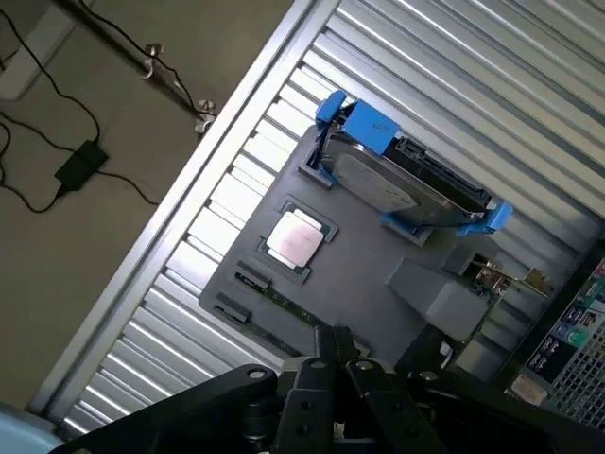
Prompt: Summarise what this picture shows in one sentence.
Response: A black gripper hovers over a ridged silvery table where computer parts, including a processor chip and a drive with blue fittings, sit in a grey holder.

Prompt: From the camera's viewpoint, is the floor @ (95, 236) closer in than the grey holder @ (368, 256)?
Response: Nope.

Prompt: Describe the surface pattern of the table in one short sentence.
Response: It has parallel raised ridges or slats running across it.

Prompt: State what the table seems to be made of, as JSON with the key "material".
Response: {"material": "metal"}

